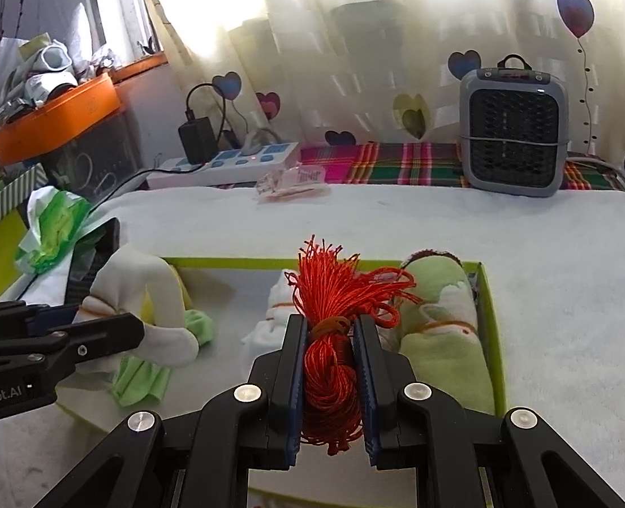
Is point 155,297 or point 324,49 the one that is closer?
point 155,297

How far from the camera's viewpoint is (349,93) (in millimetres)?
451

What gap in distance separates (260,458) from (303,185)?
1.135ft

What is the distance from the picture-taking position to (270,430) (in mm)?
73

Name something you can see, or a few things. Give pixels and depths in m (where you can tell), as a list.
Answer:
- green rolled cloth (443,351): 0.148 m
- red thread tassel (335,305)

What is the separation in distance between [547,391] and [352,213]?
0.793 feet

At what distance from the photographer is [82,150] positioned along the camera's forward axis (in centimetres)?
52.3

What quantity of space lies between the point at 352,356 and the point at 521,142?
0.292 meters

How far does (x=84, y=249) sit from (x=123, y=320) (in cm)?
29.2

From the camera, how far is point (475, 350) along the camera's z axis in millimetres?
145

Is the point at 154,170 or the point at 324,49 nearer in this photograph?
the point at 324,49

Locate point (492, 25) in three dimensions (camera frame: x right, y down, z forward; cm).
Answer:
(21.9, -27.8, 31.4)

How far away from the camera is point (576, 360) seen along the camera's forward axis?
162mm

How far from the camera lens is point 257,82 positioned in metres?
0.494

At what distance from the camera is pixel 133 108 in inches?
23.30

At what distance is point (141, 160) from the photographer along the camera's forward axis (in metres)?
0.671

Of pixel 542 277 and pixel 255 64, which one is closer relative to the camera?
pixel 542 277

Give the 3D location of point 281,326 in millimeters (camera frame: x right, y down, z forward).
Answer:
(-17, 41, 194)
